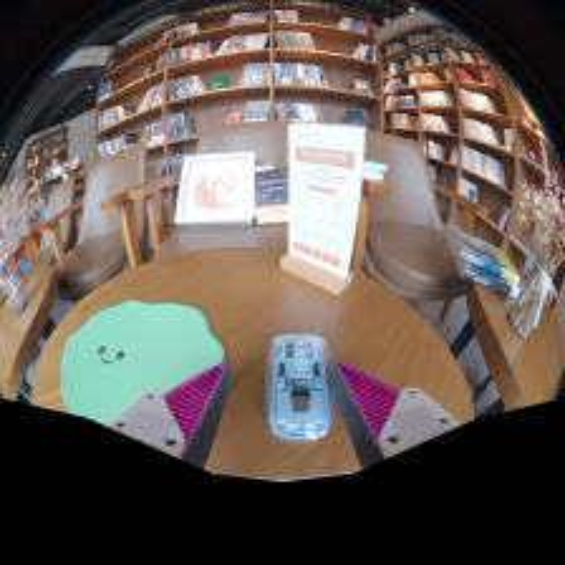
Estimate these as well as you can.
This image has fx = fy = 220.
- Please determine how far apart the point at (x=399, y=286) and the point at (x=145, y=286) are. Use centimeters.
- 62.2 centimeters
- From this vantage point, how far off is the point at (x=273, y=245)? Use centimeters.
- 62.2 centimeters
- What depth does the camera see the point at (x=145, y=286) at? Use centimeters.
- 31.1 centimeters
